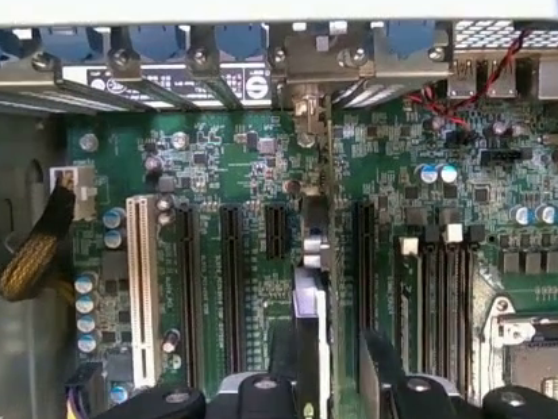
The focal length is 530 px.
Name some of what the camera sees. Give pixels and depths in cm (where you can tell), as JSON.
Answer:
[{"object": "motherboard", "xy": [223, 164], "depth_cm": 24.8}, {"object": "gpu", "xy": [314, 311]}]

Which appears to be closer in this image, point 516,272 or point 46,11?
point 46,11

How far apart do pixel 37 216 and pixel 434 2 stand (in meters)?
0.198

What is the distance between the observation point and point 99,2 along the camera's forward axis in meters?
0.093

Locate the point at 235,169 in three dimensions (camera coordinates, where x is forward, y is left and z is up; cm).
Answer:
(24.8, 2.0, 1.9)

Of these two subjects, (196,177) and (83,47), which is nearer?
(83,47)

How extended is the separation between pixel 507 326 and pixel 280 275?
11.0 centimetres

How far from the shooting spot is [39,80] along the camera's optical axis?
0.136 meters

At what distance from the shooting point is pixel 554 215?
0.248m

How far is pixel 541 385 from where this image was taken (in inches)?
10.17

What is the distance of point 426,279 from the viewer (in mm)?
250

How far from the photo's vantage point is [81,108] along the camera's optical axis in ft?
0.705

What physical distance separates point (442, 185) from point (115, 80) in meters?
0.163

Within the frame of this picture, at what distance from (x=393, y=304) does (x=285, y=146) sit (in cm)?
9.1

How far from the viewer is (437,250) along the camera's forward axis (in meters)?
0.246

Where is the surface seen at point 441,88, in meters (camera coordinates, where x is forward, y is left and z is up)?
(0.233, -0.072, 0.054)

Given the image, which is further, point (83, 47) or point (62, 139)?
point (62, 139)

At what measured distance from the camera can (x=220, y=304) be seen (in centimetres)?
25.4
